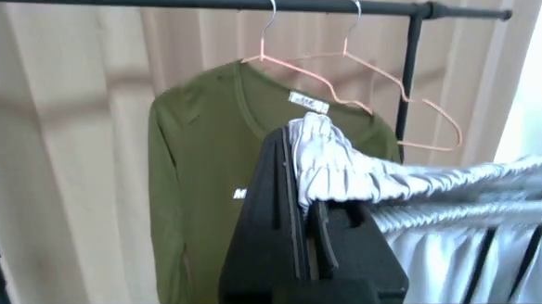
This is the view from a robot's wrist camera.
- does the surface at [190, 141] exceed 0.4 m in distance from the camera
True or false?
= true
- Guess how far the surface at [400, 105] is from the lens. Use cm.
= 59.6
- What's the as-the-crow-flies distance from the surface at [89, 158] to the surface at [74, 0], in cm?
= 29.2
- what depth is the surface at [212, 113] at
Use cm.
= 47.3
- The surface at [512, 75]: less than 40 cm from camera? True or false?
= false
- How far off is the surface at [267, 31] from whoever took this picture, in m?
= 0.596
